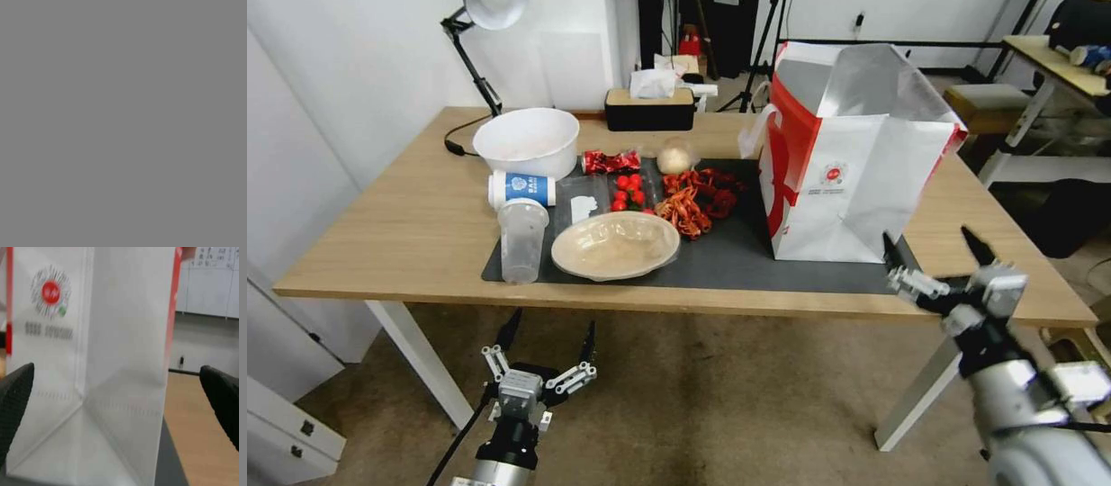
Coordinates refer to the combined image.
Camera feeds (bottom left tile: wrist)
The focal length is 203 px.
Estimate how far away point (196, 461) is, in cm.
31.1
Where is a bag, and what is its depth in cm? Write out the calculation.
Location: (86, 356)
Edges: (13, 349), (165, 354)
Apparent span = √((165 − 13)² + (354 − 349)²) = 152 px
Physical span ≈ 17.6 cm
Distance = focal length × physical span ÷ apparent span = 203 × 17.6 ÷ 152 = 23.5 cm
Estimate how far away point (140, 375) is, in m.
0.227
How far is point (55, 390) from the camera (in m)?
0.245
